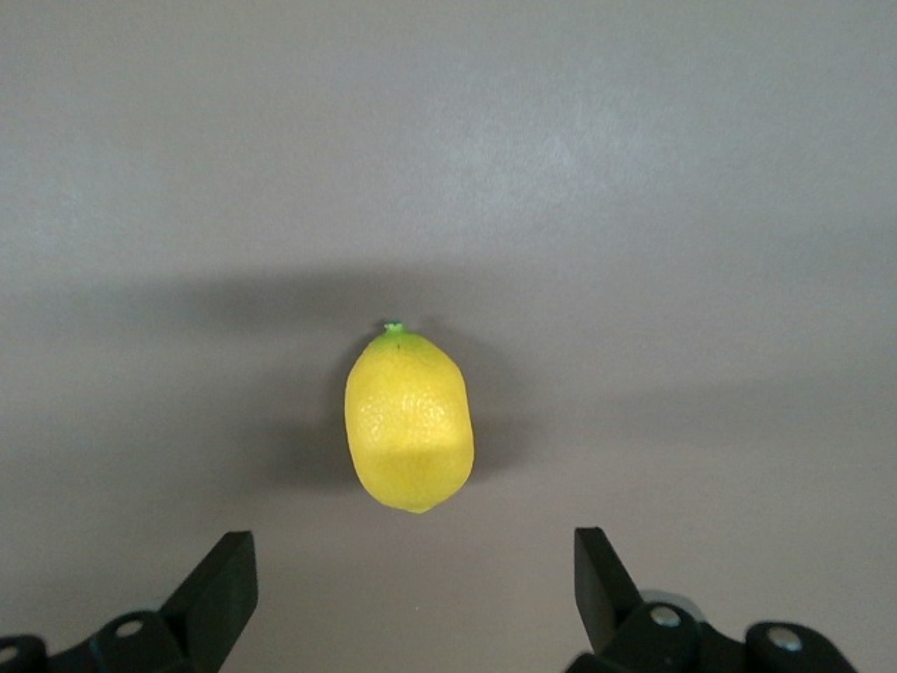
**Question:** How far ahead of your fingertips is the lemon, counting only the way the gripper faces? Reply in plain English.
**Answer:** About 0.078 m along the axis.

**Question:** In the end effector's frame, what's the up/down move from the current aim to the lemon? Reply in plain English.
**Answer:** Estimate: 0.015 m up.

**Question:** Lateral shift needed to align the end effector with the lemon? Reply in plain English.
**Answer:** About 0.007 m left.

